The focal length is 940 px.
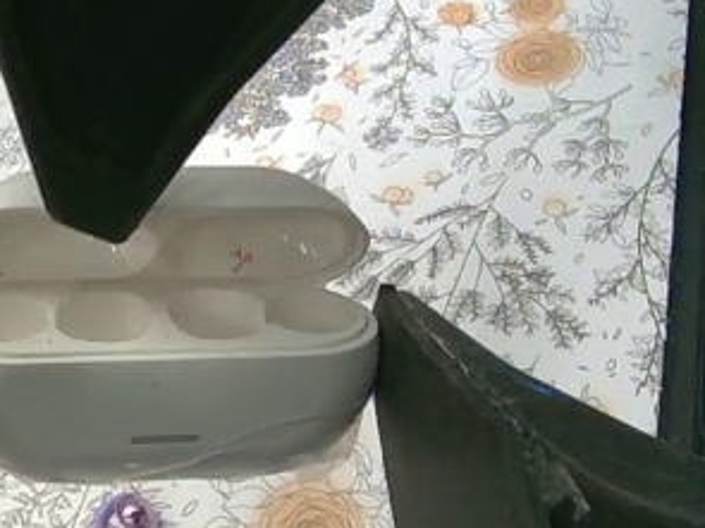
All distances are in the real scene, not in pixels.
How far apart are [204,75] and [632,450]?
63mm

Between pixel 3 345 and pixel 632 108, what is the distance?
0.37 meters

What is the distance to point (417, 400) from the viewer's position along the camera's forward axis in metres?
0.12

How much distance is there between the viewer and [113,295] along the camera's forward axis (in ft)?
0.46

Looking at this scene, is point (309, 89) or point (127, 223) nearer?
point (127, 223)

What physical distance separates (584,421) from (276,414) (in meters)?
0.05

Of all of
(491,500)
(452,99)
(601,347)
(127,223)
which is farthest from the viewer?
(452,99)

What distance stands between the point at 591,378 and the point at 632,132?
127 millimetres

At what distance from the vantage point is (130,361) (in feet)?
0.42

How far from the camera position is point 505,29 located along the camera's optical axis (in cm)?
49.5

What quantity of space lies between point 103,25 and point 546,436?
6.6cm

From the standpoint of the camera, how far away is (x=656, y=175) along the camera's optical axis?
42.3cm

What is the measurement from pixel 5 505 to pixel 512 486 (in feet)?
1.08

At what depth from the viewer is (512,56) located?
19.00 inches

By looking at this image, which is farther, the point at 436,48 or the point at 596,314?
the point at 436,48

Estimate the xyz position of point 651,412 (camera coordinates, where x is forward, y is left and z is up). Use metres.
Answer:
(0.358, -0.102, -0.051)

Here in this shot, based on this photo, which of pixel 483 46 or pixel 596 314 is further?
pixel 483 46

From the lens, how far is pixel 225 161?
0.47 meters

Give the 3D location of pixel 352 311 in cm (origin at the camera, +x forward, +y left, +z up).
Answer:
(14.4, 0.0, -0.7)

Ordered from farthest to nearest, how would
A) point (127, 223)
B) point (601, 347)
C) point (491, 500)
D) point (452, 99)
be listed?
point (452, 99) > point (601, 347) > point (127, 223) > point (491, 500)

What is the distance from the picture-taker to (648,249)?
1.312ft

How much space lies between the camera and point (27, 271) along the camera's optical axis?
0.14m

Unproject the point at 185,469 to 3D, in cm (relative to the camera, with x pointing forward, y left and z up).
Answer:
(13.7, 2.4, -3.0)
